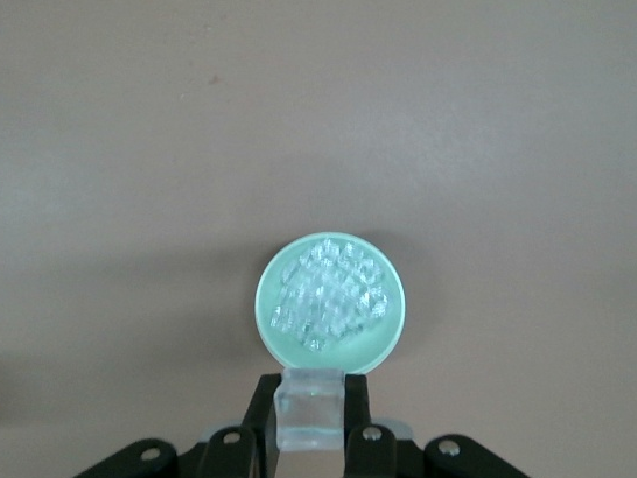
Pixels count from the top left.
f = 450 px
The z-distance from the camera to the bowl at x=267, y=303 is 42.5 centimetres.
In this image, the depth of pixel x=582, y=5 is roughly 41.3 centimetres.
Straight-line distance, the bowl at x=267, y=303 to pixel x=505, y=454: 29.6 centimetres.
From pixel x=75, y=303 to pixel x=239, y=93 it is 27.4 centimetres.
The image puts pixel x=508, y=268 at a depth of 44.2 centimetres.
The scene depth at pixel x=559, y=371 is 44.9 centimetres.
